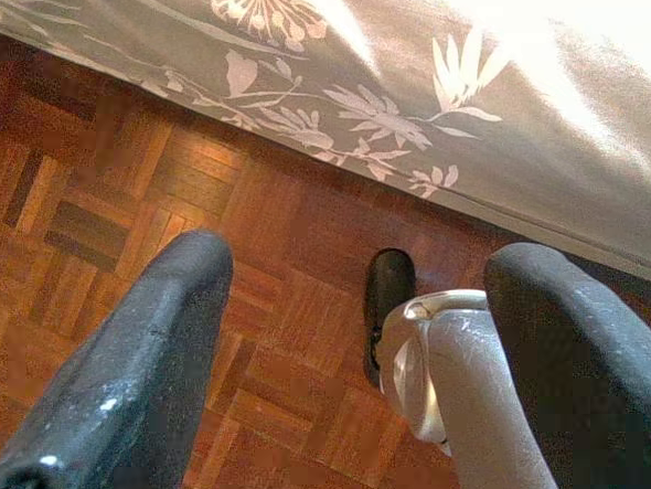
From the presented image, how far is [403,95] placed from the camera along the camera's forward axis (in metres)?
0.280

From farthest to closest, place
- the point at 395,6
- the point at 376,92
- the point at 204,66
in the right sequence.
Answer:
the point at 204,66 > the point at 376,92 > the point at 395,6

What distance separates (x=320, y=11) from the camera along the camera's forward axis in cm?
25.5

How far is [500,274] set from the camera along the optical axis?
3.86 inches

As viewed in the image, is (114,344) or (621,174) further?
(621,174)

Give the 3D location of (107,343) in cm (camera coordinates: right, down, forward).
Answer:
(-3.0, 1.4, 6.1)

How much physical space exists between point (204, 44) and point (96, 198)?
489mm

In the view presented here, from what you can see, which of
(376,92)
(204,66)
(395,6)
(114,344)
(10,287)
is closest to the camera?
(114,344)

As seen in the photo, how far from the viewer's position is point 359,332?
67.3 centimetres

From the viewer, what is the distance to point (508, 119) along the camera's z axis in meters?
0.262

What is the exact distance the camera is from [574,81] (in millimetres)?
234

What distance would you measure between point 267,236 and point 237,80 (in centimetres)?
34.6

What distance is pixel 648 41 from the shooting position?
0.718 feet

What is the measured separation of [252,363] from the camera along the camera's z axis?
695mm

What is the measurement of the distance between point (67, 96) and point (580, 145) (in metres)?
0.747

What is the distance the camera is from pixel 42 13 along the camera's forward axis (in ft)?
1.231

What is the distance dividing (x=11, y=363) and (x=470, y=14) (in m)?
0.860

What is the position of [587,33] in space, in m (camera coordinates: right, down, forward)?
(0.135, -0.108, 0.224)

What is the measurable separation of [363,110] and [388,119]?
20 mm

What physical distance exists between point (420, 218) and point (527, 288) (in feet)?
1.886

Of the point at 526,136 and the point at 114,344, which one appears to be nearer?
the point at 114,344

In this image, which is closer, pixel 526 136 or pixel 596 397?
pixel 596 397

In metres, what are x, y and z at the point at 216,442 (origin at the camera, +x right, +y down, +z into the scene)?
(-0.173, 0.313, 0.707)
